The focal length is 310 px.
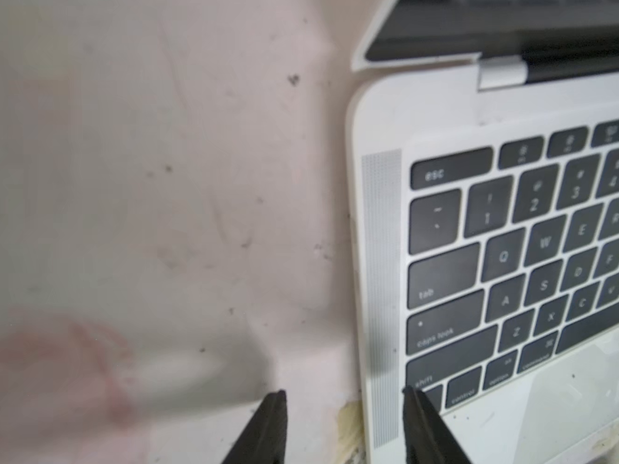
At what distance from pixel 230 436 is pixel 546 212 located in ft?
0.381

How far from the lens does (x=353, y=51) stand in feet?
0.201

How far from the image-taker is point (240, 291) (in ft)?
0.263

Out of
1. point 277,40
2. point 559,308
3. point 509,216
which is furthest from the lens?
point 559,308

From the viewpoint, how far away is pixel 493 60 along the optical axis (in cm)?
6.9

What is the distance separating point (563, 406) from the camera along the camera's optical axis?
0.495ft

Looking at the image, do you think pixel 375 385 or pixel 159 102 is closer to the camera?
pixel 159 102

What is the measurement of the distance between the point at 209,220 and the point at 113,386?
4.5cm

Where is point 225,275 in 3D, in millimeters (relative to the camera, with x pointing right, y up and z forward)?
(-19, -10, 78)

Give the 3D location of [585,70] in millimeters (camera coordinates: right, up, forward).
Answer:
(73, 40, 75)

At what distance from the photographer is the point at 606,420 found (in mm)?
181

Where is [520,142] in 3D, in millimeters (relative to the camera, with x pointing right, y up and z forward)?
(57, 23, 79)

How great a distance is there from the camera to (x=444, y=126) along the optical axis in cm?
7.1

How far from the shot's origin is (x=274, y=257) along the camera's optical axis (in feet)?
0.259

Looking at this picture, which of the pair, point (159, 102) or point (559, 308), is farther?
point (559, 308)

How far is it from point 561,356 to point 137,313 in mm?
163

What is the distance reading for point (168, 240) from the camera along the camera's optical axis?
0.072 m

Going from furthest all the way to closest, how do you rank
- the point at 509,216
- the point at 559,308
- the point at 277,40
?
the point at 559,308 > the point at 509,216 > the point at 277,40

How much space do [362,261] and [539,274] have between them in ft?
0.230

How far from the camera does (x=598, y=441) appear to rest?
0.217m

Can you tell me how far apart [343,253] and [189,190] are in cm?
3.9

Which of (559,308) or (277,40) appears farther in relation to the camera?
(559,308)

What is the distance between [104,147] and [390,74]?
57 millimetres
